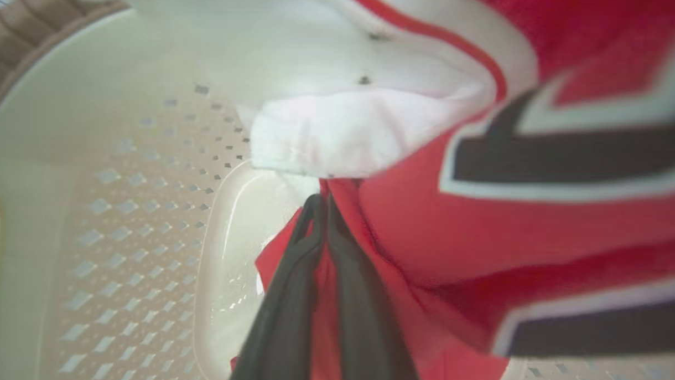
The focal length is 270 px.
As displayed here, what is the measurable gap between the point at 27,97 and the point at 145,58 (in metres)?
0.038

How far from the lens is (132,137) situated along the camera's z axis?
0.381 feet

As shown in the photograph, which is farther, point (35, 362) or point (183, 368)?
point (183, 368)

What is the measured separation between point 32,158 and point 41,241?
32 millimetres

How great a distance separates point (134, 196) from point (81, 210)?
0.085 feet

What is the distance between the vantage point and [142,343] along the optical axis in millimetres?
153

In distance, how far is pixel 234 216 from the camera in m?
0.225

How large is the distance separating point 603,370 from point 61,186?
28.5 centimetres

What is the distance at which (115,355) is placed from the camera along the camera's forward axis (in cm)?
13.4

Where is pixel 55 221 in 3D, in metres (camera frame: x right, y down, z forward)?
(-0.108, 0.012, 0.098)

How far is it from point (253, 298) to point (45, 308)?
13.6cm

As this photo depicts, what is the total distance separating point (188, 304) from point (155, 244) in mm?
67

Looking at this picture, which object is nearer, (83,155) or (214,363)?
(83,155)

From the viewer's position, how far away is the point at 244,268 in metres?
0.222

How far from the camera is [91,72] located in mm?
88

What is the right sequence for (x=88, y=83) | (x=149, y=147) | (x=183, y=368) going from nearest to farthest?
(x=88, y=83) < (x=149, y=147) < (x=183, y=368)

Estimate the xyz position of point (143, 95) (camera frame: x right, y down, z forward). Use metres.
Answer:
(-0.080, -0.039, 0.107)

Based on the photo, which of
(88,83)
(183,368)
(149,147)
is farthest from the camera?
(183,368)

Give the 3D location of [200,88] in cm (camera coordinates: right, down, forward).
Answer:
(-6.3, -4.7, 12.2)

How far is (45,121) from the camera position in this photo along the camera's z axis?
8.5 cm

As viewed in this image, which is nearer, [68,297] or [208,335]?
[68,297]

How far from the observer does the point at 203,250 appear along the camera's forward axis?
20.9 centimetres

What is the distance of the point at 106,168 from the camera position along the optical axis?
0.112 m
